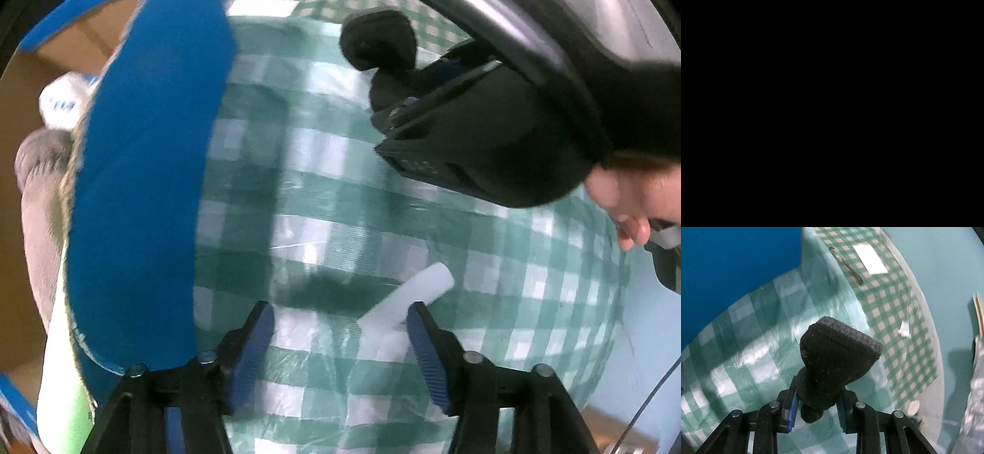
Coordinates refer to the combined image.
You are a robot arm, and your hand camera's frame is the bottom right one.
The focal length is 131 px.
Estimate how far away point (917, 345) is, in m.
0.51
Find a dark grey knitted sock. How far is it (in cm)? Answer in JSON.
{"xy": [835, 359], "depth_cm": 7.5}
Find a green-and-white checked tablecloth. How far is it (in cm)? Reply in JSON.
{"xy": [755, 341], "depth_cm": 12.0}
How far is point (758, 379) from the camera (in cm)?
12.0
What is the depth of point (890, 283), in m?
0.48
